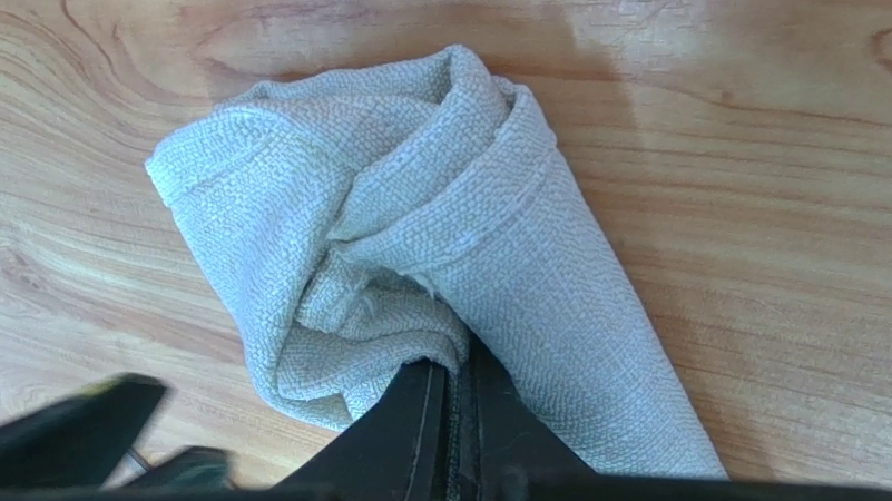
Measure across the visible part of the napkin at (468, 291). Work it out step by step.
Real size ≈ 7.0 cm
Edges: (262, 397), (598, 226)
Apparent size = √((598 - 262)² + (397 - 226)²) = 377 px
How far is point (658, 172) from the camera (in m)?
0.115
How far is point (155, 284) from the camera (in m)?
0.220
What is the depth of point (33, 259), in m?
0.256
